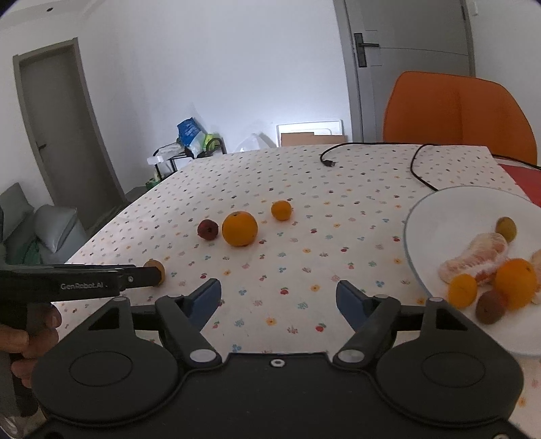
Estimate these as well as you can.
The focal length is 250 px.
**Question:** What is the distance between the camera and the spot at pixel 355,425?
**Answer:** 0.03 m

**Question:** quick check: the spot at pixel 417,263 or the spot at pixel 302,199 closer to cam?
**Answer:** the spot at pixel 417,263

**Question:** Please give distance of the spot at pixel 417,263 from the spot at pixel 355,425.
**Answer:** 0.15 m

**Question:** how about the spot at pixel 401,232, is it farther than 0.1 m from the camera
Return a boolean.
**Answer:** true

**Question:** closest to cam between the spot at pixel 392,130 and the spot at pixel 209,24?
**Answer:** the spot at pixel 392,130

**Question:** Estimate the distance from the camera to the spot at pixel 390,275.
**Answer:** 0.20 m

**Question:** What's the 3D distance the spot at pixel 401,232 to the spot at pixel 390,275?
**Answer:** 0.06 m

